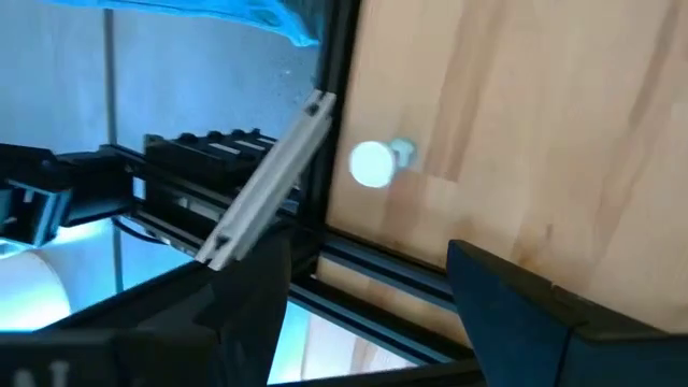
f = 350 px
Measured across, the white round cap at [371, 157] comes to 2.9cm.
Looking through the camera, the white round cap at [371, 157] is about 20.4cm away.
